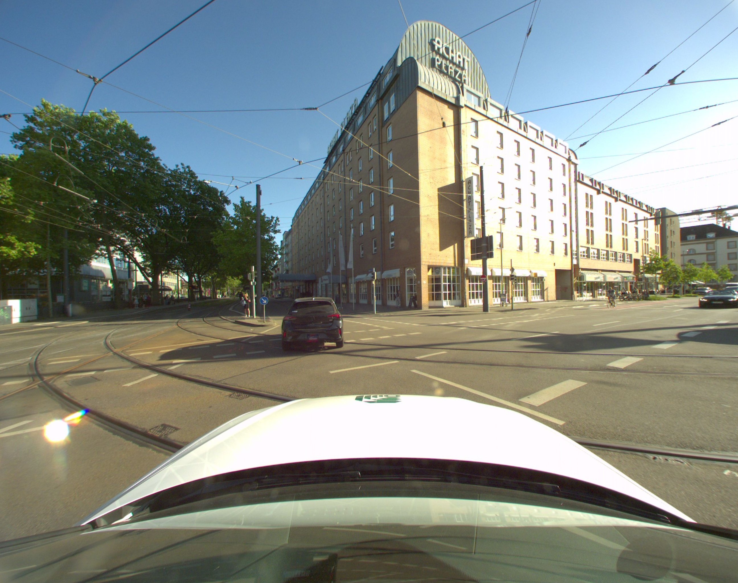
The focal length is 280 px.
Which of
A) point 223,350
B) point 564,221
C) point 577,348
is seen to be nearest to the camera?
point 577,348

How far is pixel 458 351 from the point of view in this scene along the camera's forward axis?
6952mm

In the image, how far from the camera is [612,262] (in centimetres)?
4698

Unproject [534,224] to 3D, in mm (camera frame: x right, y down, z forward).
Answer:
(19747, -7968, 34033)

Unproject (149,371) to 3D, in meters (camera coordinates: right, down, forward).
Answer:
(-5.04, 1.80, 6.18)

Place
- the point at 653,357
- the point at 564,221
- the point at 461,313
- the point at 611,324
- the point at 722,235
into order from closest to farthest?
the point at 653,357
the point at 611,324
the point at 461,313
the point at 564,221
the point at 722,235

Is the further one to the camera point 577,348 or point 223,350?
point 223,350

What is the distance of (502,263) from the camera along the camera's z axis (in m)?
27.5

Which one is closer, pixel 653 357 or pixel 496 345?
pixel 653 357

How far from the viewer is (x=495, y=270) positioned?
28934 millimetres

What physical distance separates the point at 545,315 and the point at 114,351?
20.8m

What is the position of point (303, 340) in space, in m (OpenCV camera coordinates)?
(-1.77, 1.27, 6.94)

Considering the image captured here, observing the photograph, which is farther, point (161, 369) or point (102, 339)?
point (102, 339)

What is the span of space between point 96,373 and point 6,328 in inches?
697

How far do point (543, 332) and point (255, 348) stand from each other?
9782mm

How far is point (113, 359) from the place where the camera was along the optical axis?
24.4 feet

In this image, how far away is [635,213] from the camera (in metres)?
53.5

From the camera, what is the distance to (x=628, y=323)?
11927mm

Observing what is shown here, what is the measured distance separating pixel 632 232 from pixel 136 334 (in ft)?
241

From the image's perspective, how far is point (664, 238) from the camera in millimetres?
63965

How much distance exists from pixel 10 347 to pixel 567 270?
168ft

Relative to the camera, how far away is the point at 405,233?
2612cm

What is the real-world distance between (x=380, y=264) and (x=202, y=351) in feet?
77.5
